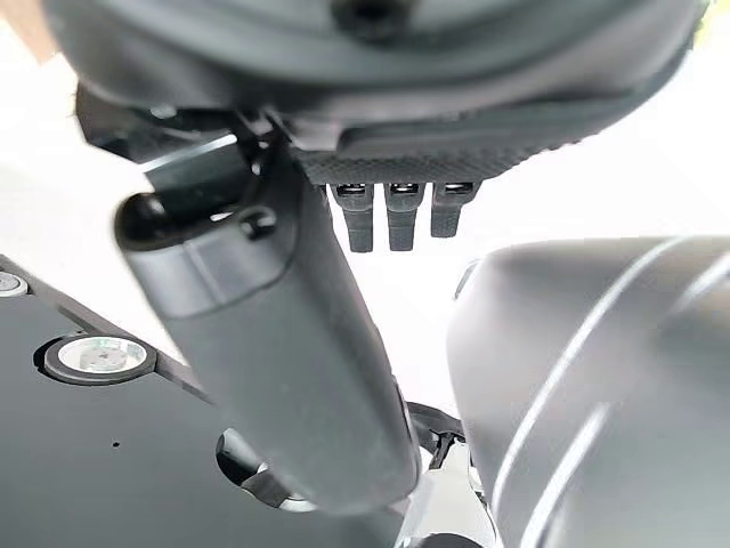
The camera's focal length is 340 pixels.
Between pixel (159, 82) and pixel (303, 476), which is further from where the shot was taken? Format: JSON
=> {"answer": "pixel (303, 476)"}
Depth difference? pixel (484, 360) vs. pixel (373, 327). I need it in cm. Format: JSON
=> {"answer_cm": 3.4}
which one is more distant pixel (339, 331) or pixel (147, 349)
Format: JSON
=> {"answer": "pixel (147, 349)"}
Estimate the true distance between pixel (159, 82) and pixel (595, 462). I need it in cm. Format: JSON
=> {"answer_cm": 10.7}
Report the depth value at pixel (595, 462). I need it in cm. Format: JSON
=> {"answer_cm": 7.5}
